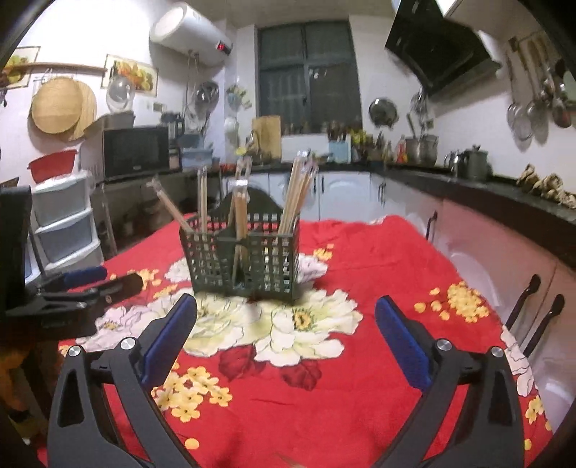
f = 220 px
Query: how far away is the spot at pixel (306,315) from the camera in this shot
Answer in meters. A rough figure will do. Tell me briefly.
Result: The distance from the camera to the spot at pixel (306,315) is 0.28m.
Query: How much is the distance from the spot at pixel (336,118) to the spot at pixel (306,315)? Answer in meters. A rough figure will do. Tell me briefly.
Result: The distance of the spot at pixel (336,118) from the spot at pixel (306,315) is about 2.28m.
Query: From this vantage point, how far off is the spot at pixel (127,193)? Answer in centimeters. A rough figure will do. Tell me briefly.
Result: The camera is separated from the spot at pixel (127,193) by 123cm.
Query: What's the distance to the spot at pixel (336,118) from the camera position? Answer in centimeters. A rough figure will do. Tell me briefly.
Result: The distance from the camera to the spot at pixel (336,118) is 205cm.
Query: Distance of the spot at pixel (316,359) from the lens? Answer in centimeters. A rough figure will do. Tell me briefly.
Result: The distance between the lens and the spot at pixel (316,359) is 21cm.
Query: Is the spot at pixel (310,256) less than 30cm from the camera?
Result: No
